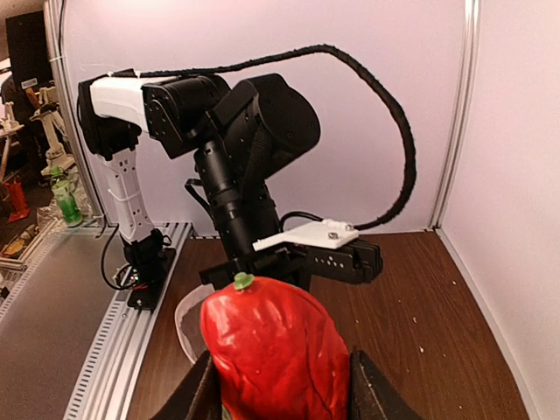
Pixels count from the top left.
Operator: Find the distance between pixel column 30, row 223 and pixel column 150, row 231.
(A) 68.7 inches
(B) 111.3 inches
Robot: (B)
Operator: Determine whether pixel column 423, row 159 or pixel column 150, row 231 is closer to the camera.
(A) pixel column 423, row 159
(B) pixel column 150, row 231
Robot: (B)
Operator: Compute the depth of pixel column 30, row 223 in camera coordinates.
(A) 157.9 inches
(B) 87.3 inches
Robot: (B)
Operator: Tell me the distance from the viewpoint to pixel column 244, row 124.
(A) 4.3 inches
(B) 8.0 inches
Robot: (B)
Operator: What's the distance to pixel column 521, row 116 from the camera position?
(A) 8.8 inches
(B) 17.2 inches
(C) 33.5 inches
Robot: (B)
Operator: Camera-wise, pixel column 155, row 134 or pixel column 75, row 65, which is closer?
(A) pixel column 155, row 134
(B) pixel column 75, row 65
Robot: (A)
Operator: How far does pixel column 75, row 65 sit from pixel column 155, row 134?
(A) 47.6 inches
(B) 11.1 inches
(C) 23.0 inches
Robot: (C)
